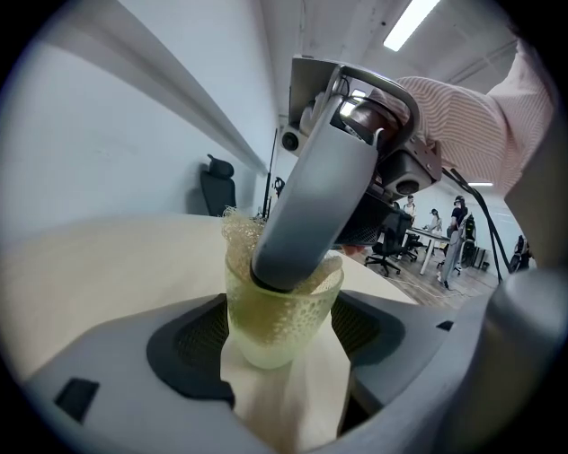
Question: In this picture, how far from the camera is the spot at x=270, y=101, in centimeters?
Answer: 191.3

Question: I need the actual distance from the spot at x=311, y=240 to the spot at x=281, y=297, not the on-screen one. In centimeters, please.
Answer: 3.8

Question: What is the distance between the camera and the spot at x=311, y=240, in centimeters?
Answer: 6.1

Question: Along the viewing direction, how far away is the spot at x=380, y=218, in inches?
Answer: 4.5

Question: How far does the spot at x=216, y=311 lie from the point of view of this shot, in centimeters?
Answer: 5.1

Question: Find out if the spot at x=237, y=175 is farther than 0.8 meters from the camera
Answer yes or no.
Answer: yes

